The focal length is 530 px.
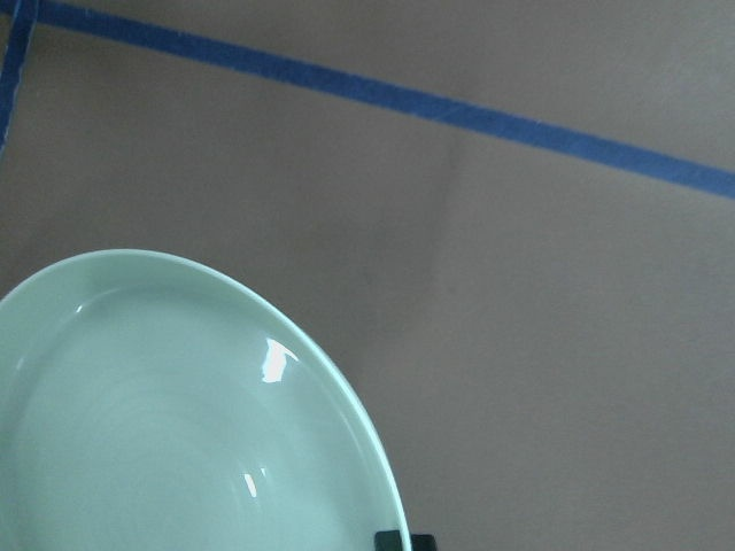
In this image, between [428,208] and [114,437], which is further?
[428,208]

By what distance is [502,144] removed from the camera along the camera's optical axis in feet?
0.72

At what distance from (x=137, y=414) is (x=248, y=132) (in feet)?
0.39

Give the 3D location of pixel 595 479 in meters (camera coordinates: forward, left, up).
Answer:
(0.221, -0.094, -0.083)

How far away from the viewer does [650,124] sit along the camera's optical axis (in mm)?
218

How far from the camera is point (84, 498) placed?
19.7 cm

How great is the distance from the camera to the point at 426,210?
0.722 ft

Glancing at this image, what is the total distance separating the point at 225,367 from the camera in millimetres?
193

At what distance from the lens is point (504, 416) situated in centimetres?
22.1

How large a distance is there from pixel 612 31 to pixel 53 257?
249mm

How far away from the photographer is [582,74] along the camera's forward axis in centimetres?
21.8

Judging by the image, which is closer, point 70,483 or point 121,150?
point 70,483

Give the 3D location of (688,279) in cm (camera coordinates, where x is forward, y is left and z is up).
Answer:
(21.9, -13.2, 0.0)

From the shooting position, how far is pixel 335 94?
0.22 meters

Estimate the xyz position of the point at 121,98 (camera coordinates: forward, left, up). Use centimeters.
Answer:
(22.4, 10.4, 7.6)

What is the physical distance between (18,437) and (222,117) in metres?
0.15

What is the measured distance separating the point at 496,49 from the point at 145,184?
155mm

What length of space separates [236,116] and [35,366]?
12.4cm

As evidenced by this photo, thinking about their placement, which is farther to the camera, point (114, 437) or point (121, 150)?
point (121, 150)

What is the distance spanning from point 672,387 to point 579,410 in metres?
0.04

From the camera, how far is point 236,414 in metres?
0.19
